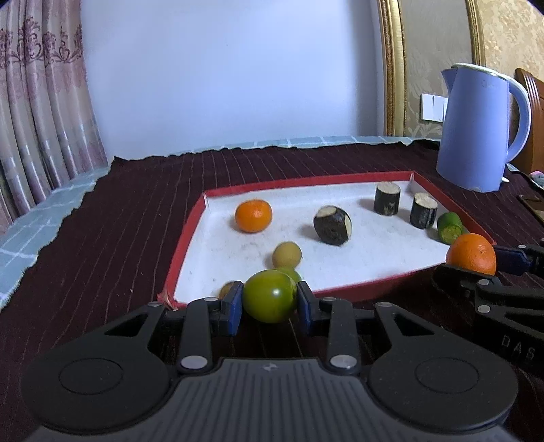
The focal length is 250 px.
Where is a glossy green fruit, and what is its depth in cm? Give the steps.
Pixel: (269, 295)
Endpoints: (268, 322), (270, 269)
Span in the image = sqrt((270 - 268)^2 + (322 - 269)^2) = 53 px
True span ≈ 3.0 cm
Depth = focal length * true span / span in the image = 250 * 3.0 / 53 = 14.2 cm
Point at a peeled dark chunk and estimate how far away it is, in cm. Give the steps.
Pixel: (331, 221)
Endpoints: (332, 205), (332, 244)
Span in the image = 244 - 205 = 39 px
True span ≈ 4.2 cm
Depth = focal length * true span / span in the image = 250 * 4.2 / 39 = 26.9 cm
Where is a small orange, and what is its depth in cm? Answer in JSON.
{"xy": [471, 252], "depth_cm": 13.4}
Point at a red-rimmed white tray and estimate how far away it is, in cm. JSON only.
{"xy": [386, 252], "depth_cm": 24.9}
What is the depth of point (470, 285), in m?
0.125
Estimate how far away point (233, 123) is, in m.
0.900
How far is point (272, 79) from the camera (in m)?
0.792
